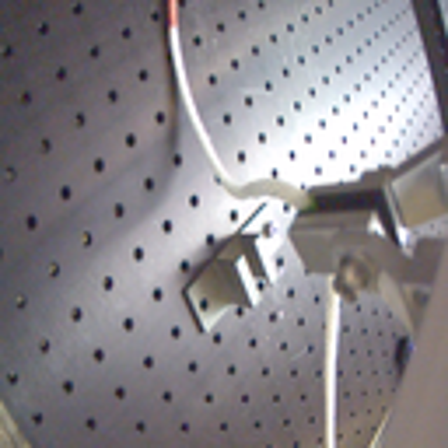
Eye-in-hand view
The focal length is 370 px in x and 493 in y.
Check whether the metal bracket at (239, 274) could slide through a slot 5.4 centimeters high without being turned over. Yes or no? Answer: Yes
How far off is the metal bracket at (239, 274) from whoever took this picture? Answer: Roughly 25.1 centimeters
